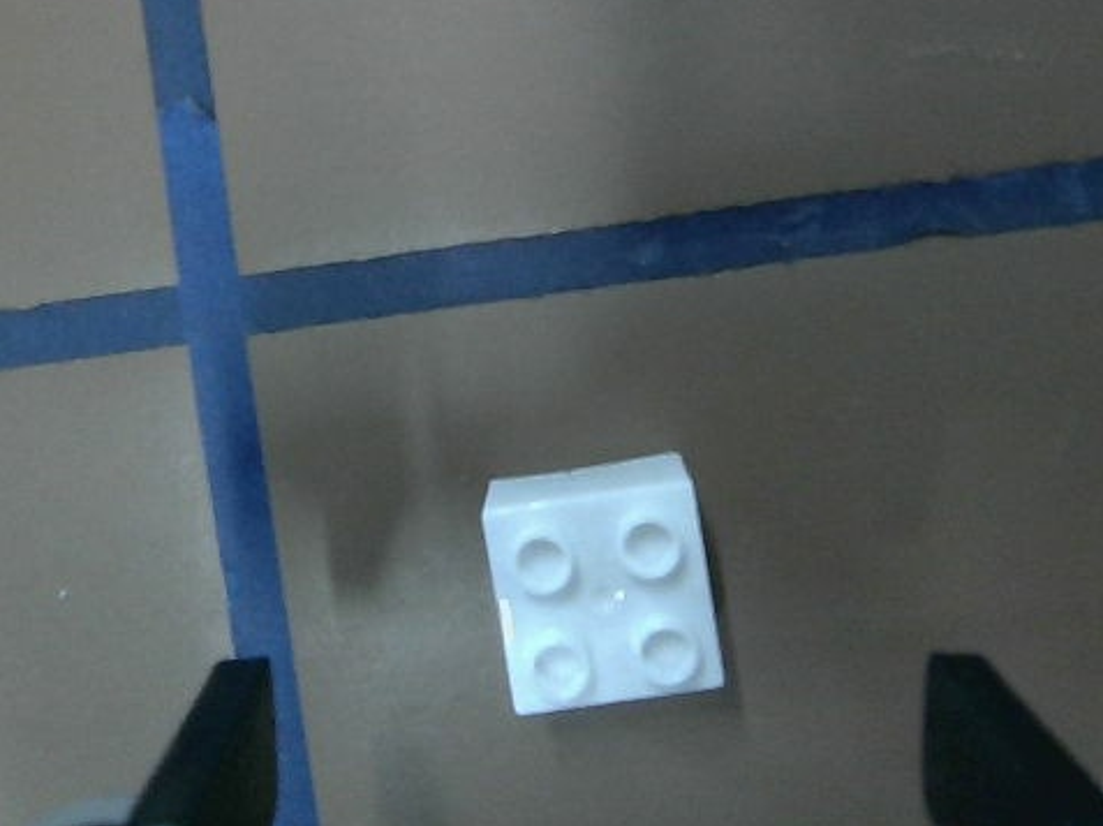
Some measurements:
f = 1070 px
[request] how wide the white block is (centimetres)?
[reply] I'd estimate 3.3 centimeters.
